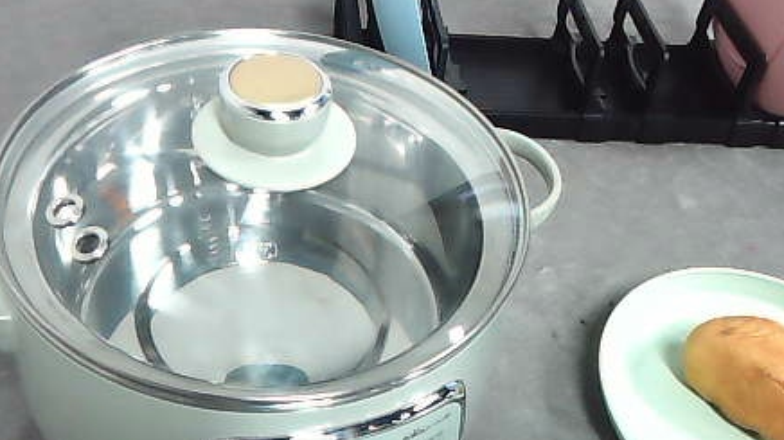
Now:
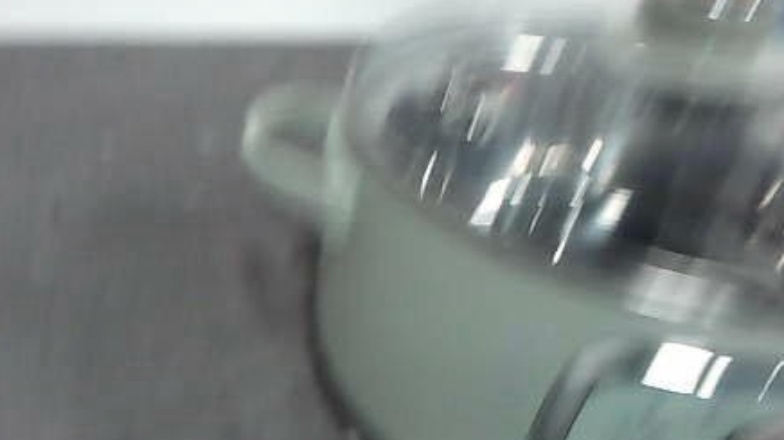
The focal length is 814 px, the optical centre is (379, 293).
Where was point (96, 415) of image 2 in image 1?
out of view
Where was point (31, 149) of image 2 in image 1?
out of view
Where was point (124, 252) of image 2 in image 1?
out of view
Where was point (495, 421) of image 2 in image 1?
out of view
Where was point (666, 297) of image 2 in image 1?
[249, 404]
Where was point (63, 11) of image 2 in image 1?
out of view
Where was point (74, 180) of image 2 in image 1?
out of view
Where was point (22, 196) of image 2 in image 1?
out of view
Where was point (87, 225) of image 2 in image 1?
out of view
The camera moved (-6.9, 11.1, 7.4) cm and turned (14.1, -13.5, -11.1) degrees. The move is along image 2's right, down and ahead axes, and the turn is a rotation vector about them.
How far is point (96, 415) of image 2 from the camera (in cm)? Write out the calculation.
Match in image 1: out of view, so can't triangulate
Depth ≈ 34.7 cm
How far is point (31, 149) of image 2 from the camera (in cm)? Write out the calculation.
Match in image 1: out of view, so can't triangulate
Depth ≈ 52.3 cm
